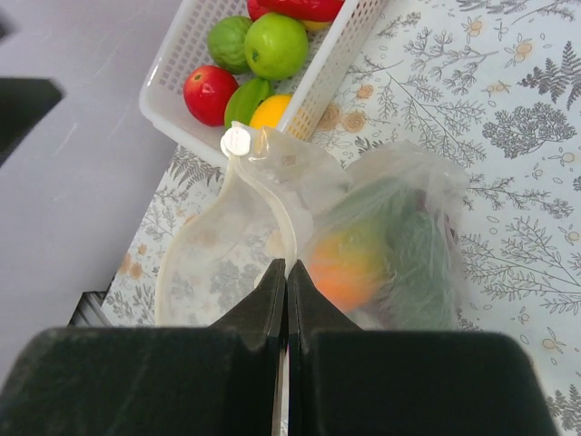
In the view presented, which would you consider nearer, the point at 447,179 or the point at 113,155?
the point at 447,179

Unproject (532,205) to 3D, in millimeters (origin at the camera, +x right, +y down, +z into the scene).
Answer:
(226, -15, 331)

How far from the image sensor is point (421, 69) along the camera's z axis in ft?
1.335

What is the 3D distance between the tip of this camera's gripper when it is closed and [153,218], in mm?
510

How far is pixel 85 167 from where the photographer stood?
55.1cm

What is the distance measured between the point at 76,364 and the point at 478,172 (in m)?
0.393

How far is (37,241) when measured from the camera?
55.3cm

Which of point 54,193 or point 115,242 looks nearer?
point 54,193

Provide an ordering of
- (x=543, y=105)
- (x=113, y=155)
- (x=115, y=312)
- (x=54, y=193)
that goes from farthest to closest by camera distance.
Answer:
(x=115, y=312) > (x=113, y=155) > (x=54, y=193) > (x=543, y=105)

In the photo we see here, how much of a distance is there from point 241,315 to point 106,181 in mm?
583

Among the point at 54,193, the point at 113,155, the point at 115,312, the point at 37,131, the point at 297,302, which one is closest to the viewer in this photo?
the point at 297,302

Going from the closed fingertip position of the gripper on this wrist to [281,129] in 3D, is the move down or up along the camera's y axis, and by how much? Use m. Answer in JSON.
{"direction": "up", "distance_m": 0.113}

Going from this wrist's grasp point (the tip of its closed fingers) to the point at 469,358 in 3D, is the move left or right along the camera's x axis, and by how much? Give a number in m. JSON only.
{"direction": "right", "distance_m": 0.018}

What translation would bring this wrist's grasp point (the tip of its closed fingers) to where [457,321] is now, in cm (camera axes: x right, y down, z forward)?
(16.4, 7.7, 19.5)

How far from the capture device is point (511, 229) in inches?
13.23

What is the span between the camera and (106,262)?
0.660 metres

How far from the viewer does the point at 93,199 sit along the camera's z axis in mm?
584

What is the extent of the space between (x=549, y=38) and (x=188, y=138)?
1.303 feet

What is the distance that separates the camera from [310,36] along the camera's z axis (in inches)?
19.03

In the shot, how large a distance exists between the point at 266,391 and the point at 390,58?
453mm

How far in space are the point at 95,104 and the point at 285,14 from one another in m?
0.304

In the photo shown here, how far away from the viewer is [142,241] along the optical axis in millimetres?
611

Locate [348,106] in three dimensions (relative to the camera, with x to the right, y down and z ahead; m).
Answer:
(0.072, -0.145, 0.448)

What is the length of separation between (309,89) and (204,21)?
0.260 meters

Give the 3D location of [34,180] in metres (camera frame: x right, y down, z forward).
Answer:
(-0.369, -0.060, 0.507)

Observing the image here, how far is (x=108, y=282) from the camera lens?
676mm

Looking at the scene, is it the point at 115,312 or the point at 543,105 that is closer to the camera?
the point at 543,105
